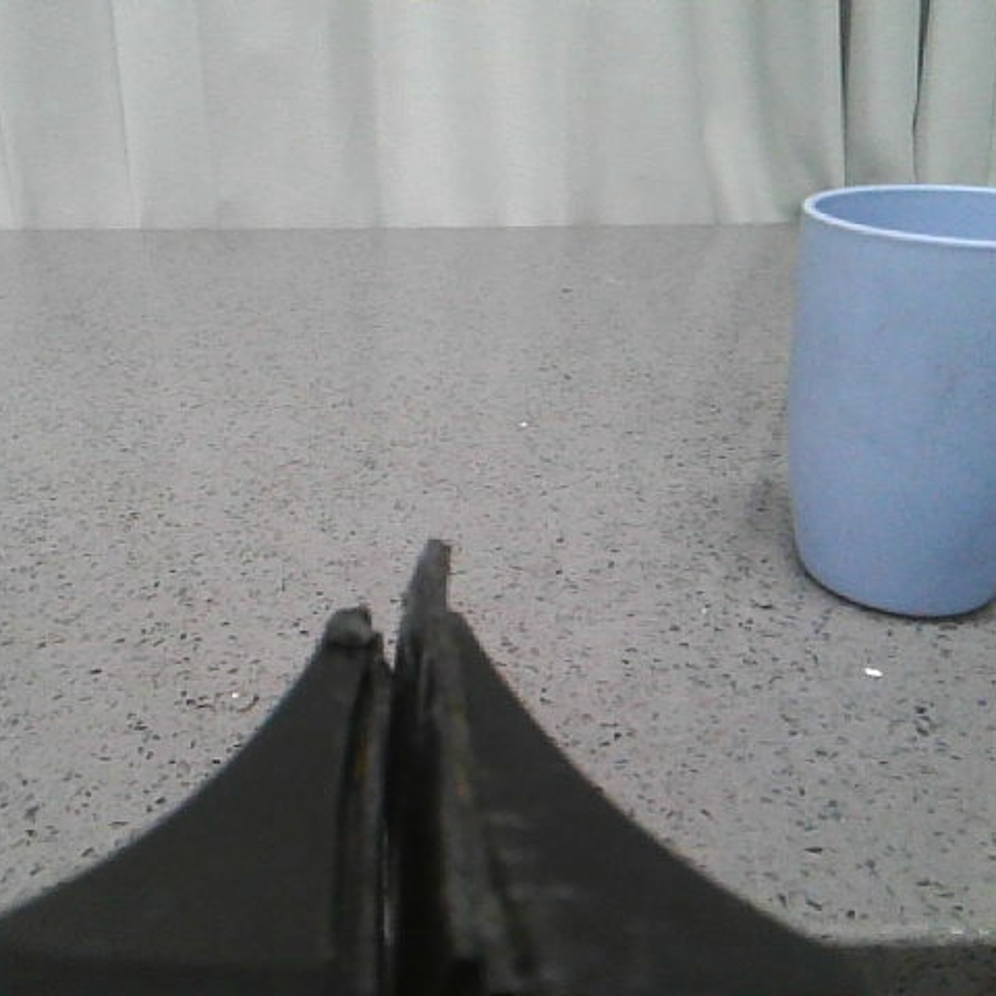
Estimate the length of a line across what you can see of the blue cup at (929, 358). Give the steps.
True size ≈ 12.2 cm
Endpoints: (929, 185), (929, 617)
Apparent size = 617 - 185 = 432 px
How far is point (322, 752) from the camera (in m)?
0.08
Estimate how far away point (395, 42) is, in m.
0.72
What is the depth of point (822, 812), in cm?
21.4
